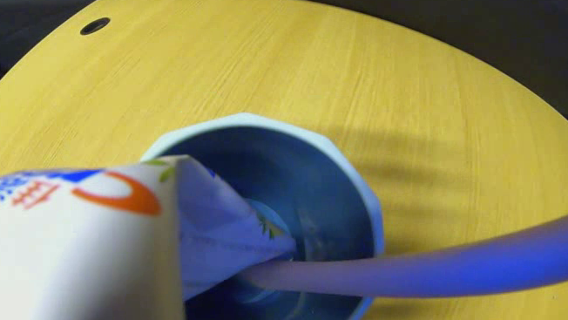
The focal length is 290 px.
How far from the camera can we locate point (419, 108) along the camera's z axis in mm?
262

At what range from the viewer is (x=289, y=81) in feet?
0.872

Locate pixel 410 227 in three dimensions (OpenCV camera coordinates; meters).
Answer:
(0.103, 0.056, 0.200)

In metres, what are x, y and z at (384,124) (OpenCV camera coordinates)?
(0.094, -0.039, 0.247)

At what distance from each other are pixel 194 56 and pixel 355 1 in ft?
0.812

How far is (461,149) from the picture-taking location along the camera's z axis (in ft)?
0.792

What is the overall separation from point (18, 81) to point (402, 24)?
1.954 ft

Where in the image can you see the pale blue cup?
(341,167)

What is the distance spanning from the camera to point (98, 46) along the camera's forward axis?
11.79 inches

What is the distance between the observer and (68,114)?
9.33 inches

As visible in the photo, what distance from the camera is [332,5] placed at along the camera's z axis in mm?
358

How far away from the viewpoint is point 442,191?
8.56 inches

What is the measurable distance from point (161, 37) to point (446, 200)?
0.374 meters

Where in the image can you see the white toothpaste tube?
[46, 285]

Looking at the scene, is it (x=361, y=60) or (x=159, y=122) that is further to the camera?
(x=361, y=60)

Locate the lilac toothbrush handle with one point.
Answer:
[464,263]

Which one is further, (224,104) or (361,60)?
(361,60)

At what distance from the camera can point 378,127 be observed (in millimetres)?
244

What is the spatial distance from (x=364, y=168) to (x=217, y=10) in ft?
1.030
